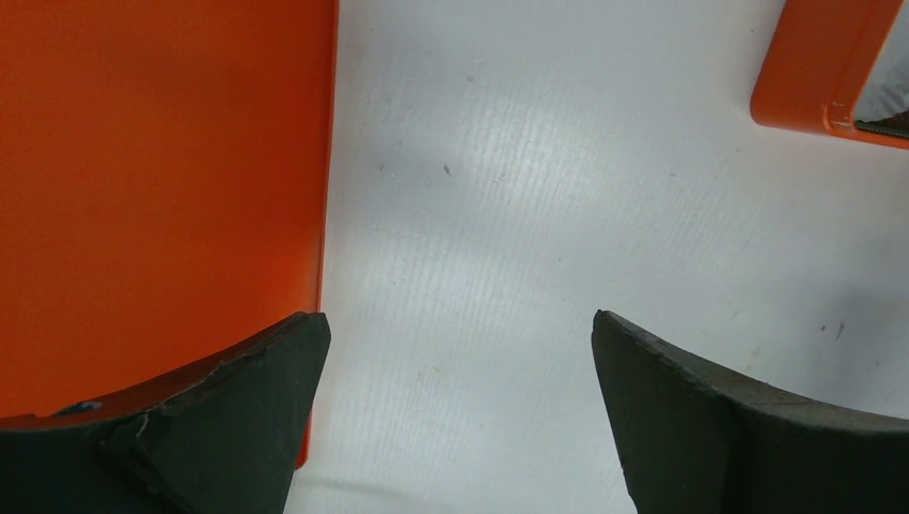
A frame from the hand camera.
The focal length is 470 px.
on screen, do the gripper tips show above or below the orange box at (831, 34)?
In the photo, the gripper tips are below the orange box at (831, 34).

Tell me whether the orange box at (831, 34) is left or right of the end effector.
Right, as far as I can tell.

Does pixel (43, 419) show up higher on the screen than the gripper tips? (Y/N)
N.

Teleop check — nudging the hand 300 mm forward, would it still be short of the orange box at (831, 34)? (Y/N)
N

